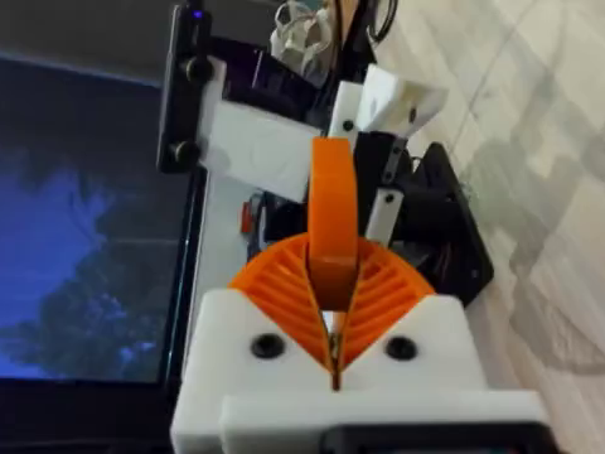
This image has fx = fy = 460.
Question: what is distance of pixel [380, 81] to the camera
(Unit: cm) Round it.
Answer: 27

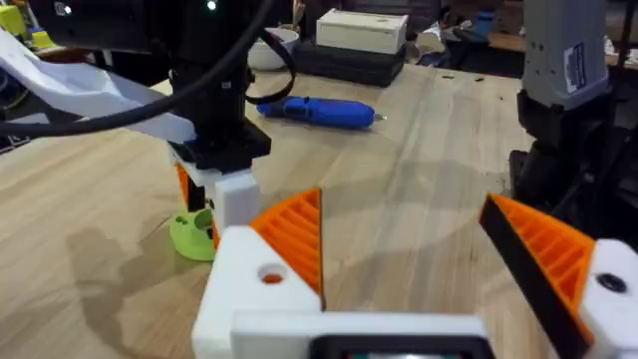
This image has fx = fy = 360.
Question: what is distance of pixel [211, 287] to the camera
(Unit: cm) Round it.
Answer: 13

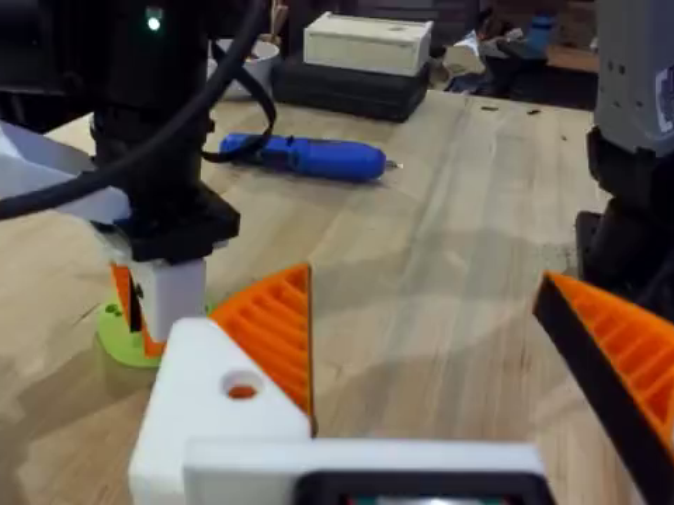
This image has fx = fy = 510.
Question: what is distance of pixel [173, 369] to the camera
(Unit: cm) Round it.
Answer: 13

